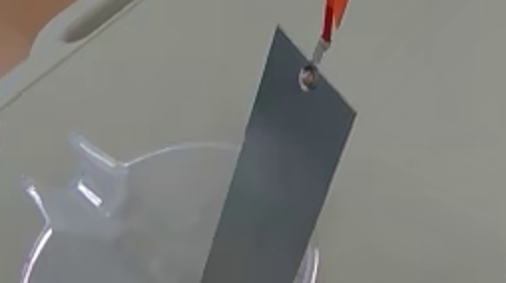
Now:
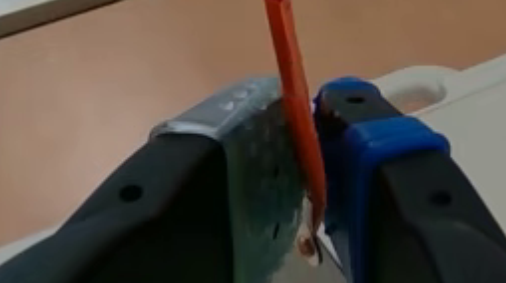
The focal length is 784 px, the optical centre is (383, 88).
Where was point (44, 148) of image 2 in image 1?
out of view
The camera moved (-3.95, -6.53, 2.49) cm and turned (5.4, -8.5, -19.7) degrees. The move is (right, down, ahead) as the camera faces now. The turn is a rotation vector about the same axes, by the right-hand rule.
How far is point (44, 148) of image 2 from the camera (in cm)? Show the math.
In image 1: out of view, so can't triangulate
Estimated depth ≈ 71.3 cm
